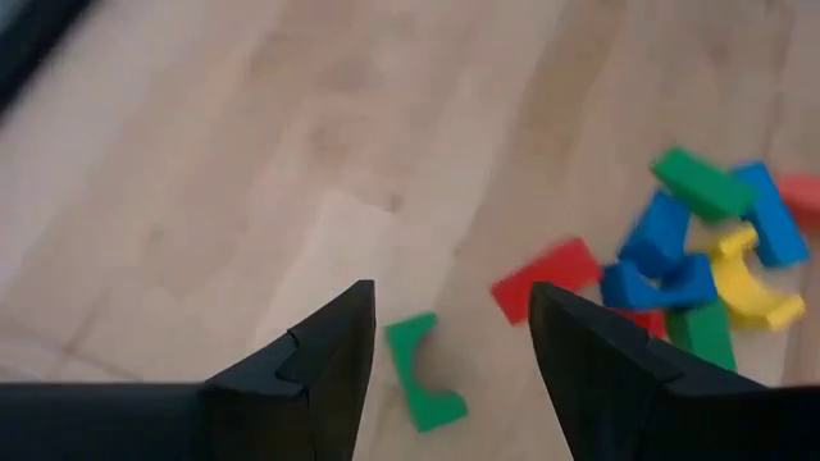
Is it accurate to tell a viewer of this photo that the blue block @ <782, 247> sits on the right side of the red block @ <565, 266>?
yes
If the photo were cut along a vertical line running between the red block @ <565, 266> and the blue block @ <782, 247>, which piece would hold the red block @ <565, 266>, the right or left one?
left
